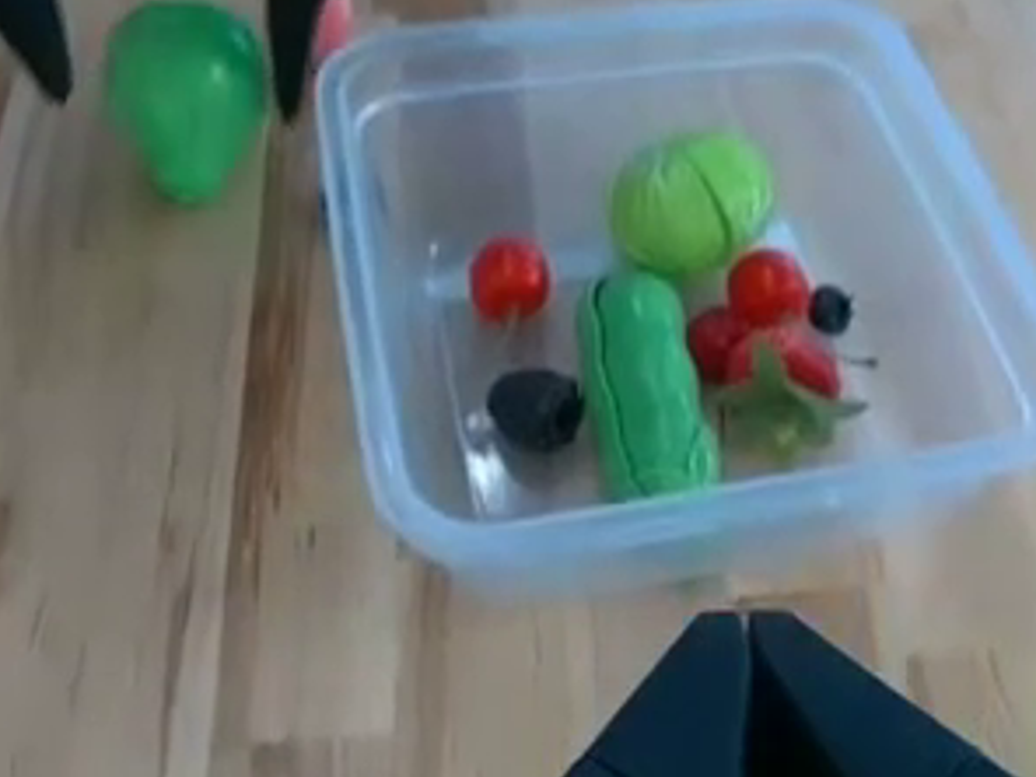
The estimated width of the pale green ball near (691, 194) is 0.05 m.
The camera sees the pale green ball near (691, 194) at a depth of 0.33 m.
